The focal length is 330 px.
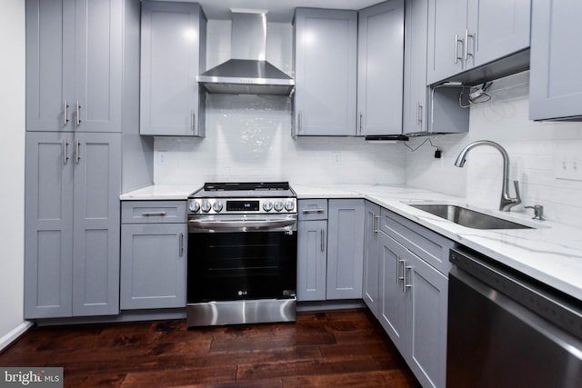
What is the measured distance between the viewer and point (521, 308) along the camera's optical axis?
973mm

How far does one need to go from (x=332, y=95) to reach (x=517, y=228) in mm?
1706

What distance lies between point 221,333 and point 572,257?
2.01m

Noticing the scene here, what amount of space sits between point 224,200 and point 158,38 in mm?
1388

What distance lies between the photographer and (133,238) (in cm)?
232

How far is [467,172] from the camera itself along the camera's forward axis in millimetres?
2277

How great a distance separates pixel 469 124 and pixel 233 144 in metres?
1.93

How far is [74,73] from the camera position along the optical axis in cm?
222

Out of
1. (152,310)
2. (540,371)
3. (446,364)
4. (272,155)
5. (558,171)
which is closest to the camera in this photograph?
(540,371)

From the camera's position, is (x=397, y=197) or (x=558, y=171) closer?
(x=558, y=171)

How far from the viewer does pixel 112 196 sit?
7.47 feet

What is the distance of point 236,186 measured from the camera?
290 cm

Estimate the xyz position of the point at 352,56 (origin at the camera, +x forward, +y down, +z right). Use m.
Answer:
(2.77, -1.15, 0.51)

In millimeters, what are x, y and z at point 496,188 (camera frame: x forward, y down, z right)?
(2000, -33, 1240)

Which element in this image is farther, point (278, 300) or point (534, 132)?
point (278, 300)

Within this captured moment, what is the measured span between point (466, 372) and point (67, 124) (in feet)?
8.58

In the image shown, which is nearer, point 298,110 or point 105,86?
point 105,86

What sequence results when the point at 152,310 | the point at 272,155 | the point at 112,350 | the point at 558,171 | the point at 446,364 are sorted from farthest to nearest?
the point at 272,155
the point at 152,310
the point at 112,350
the point at 558,171
the point at 446,364

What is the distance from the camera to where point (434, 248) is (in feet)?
4.86

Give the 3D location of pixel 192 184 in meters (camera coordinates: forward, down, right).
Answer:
(3.00, -0.08, -0.90)

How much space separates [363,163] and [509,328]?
7.58 feet

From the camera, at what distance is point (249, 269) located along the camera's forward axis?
7.82 ft

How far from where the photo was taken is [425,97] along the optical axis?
7.43 feet
